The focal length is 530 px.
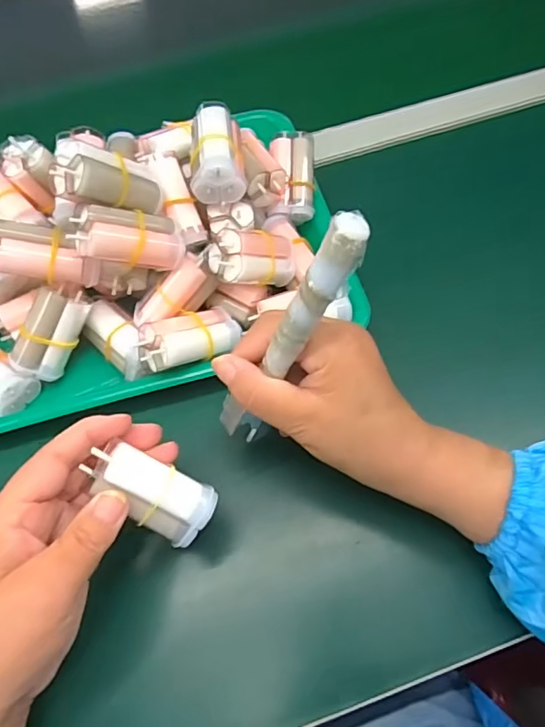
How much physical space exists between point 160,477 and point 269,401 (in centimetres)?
7.0

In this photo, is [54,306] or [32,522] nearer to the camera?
[32,522]

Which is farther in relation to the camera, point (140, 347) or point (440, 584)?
point (140, 347)

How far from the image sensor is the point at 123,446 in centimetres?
28.3

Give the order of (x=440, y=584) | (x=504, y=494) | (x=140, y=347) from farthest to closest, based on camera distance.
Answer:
1. (x=140, y=347)
2. (x=440, y=584)
3. (x=504, y=494)

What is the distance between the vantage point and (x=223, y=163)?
0.351 m

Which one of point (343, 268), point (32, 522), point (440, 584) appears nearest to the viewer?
point (343, 268)

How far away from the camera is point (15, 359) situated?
14.70 inches

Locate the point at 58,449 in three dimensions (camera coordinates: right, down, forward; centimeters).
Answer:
(-10.9, 4.4, 27.1)

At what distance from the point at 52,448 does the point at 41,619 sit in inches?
3.10

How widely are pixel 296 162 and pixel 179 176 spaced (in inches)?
3.87

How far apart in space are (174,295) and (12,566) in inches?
7.70

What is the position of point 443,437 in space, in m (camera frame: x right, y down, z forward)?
(0.095, 0.041, 0.294)

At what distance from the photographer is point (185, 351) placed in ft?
1.160

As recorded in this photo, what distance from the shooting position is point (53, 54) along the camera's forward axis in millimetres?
1556

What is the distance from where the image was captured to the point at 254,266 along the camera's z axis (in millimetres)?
354

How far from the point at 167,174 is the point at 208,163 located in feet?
0.130

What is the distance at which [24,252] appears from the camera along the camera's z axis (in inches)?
13.40

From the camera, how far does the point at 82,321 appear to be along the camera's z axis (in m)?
0.382

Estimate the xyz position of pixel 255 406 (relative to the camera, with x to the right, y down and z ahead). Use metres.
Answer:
(-0.009, 0.023, 0.283)

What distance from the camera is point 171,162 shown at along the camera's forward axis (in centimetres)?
37.7

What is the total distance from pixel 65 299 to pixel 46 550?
0.585ft

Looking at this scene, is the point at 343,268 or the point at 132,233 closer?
the point at 343,268
